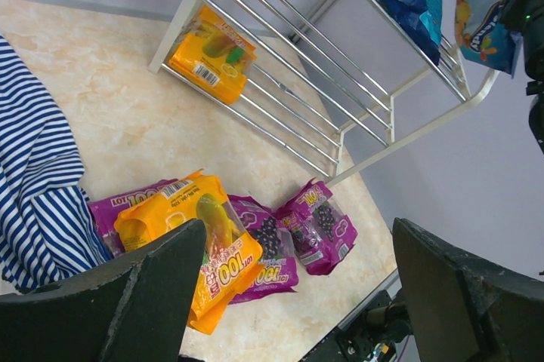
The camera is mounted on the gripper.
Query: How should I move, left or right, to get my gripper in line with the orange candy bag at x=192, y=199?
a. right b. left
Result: b
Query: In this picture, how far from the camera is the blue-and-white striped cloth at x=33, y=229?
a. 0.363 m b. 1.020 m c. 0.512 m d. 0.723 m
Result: a
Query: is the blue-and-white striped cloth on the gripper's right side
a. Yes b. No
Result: b
